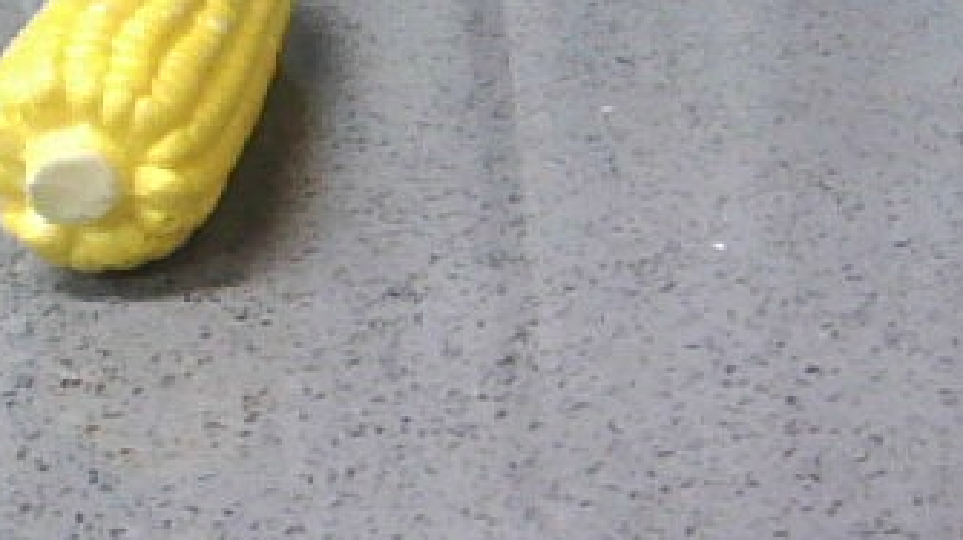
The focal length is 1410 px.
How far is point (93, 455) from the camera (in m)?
0.24
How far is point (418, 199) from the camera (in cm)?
31.9
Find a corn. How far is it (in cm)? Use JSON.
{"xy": [113, 119], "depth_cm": 26.6}
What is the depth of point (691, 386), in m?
0.25
